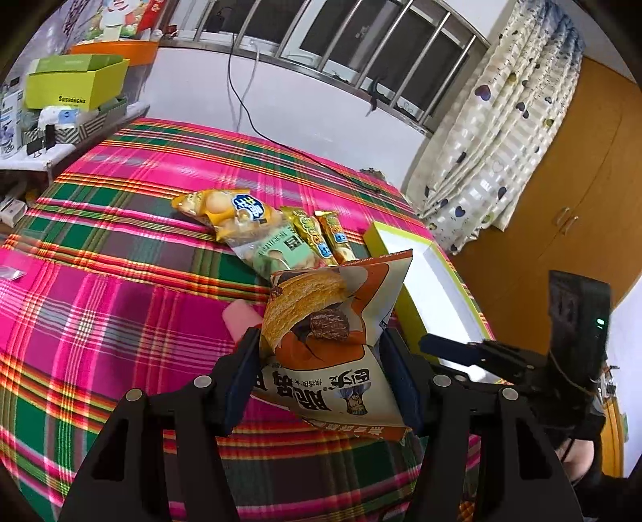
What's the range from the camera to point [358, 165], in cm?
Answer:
From the lens, point [358, 165] is about 84.7 cm away.
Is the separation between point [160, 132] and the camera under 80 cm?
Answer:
yes
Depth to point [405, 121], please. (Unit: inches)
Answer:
In this image, the depth of point [405, 121] is roughly 29.1 in.
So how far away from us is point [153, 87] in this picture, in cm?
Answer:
The camera sees point [153, 87] at a depth of 49.7 cm.
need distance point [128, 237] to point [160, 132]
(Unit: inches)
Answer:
The distance separating point [128, 237] and point [160, 132] is roughly 13.5 in.
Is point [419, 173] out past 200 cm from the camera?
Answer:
no
